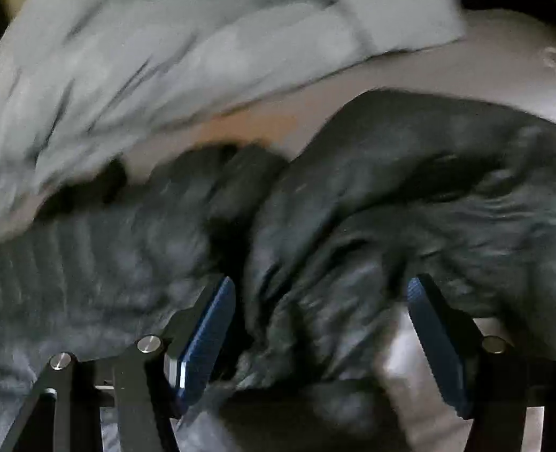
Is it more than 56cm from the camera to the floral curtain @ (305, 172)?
Not in the image
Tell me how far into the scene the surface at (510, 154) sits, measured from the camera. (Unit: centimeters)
15.4cm
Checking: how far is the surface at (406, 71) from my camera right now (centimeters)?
36.7cm
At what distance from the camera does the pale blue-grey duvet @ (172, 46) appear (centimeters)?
35.7cm
